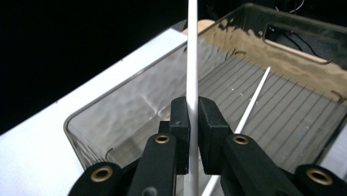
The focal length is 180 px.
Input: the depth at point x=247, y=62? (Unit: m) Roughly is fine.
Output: 0.27
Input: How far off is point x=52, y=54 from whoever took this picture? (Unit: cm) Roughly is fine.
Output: 31
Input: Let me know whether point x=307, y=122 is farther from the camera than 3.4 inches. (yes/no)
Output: yes
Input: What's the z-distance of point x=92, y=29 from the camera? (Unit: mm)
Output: 354
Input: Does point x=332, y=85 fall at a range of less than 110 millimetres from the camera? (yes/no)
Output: no
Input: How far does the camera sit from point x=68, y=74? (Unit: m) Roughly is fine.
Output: 0.33
